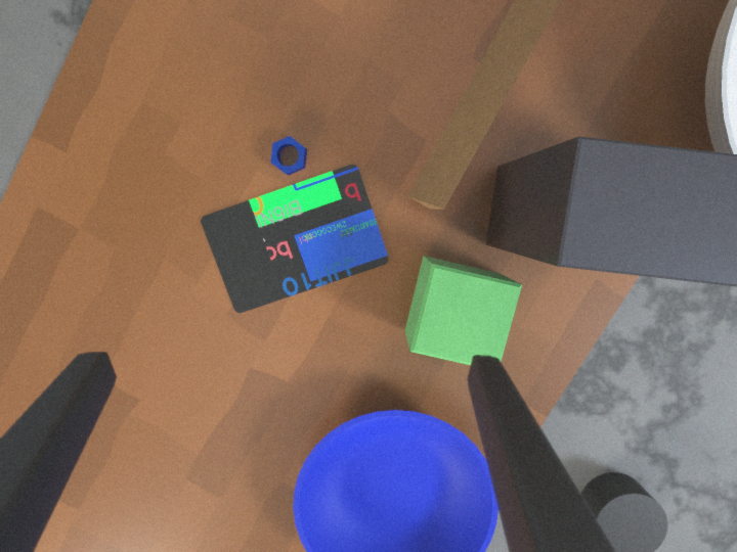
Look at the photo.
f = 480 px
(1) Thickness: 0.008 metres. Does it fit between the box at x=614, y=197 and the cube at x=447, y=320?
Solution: Yes.
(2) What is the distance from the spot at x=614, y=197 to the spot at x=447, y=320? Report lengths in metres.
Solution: Approximately 0.088 metres.
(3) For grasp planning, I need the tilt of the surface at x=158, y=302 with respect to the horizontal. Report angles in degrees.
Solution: Approximately 0 deg.
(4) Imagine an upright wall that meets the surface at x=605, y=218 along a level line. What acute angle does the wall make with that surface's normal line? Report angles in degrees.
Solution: Approximately 0 deg.
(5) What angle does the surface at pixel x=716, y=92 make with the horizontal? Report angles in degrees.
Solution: Approximately 80 deg.
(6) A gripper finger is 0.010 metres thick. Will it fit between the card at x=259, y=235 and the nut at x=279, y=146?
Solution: No.
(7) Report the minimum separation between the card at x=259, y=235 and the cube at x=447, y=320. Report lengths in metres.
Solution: Approximately 0.017 metres.
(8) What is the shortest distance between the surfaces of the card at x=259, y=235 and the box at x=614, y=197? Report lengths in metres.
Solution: Approximately 0.051 metres.
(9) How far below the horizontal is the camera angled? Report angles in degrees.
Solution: Approximately 82 deg.
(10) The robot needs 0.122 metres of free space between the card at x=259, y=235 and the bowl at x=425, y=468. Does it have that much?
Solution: No.
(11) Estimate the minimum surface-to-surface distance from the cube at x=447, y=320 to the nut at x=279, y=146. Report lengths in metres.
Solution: Approximately 0.075 metres.
